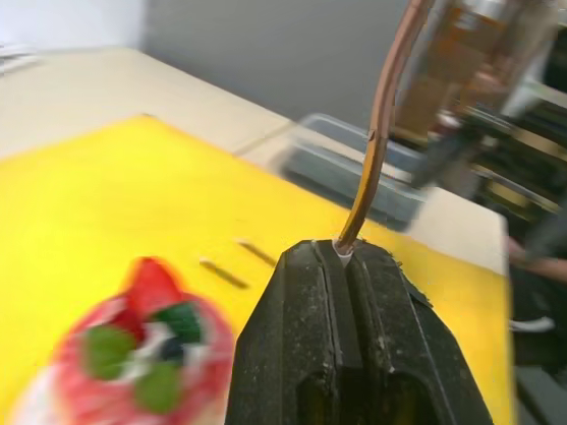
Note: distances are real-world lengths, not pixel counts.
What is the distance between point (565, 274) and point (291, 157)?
75.2 cm

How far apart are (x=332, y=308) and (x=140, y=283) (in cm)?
15.5

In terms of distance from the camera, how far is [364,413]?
2.41 inches

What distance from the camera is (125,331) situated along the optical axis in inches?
7.14

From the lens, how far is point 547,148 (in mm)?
198

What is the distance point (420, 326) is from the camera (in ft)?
0.207

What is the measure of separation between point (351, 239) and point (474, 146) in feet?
0.529

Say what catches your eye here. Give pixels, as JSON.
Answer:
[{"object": "candle", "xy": [379, 117]}]

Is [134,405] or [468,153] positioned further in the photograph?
[468,153]

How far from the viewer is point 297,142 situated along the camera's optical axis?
1.703ft

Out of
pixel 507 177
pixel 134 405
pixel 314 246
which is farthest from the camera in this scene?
pixel 507 177

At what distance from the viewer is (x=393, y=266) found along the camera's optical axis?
2.93 inches

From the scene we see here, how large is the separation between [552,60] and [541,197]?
0.068 metres

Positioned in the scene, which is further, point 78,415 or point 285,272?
point 78,415

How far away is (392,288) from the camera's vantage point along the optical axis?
6.9 centimetres

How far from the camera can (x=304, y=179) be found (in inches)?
20.87

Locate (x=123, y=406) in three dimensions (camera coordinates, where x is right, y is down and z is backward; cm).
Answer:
(-6.5, 7.9, -16.4)

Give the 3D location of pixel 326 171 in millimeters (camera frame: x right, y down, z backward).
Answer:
(54, -53, -513)
